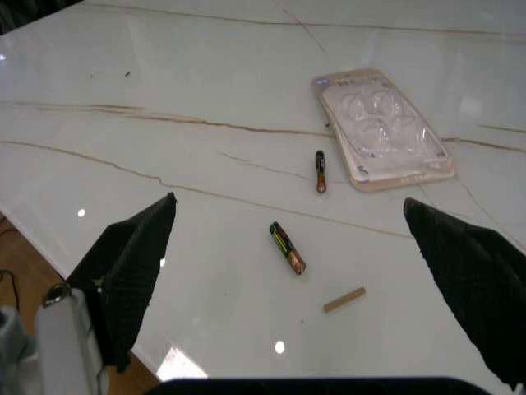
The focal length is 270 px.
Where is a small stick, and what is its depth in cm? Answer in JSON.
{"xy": [343, 300], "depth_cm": 20.5}
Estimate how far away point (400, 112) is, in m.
0.322
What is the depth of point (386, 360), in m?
0.180
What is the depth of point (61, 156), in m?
0.344
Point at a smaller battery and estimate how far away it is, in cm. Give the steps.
Location: (319, 172)
Opposite edges: (319, 150), (322, 193)
Size in the image = √((322 − 319)² + (193 − 150)²) = 43 px
Actual size ≈ 4.3 cm
Distance from the camera = focal length × actual size / size in the image = 270 × 4.3 / 43 = 27.0 cm
